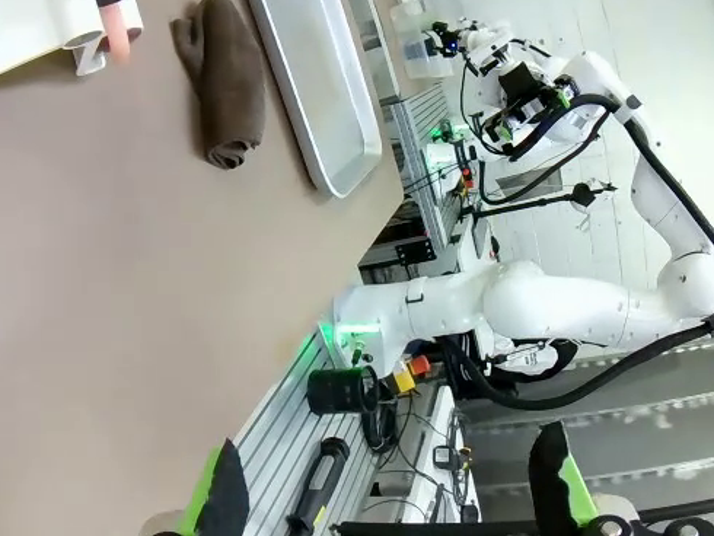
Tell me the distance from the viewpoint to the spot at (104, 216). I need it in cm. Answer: 35.4
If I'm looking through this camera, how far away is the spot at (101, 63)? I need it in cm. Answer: 34.6
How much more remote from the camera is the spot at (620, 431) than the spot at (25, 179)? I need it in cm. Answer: 325.5
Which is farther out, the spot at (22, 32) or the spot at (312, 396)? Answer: spot at (312, 396)
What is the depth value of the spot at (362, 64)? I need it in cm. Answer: 89.4
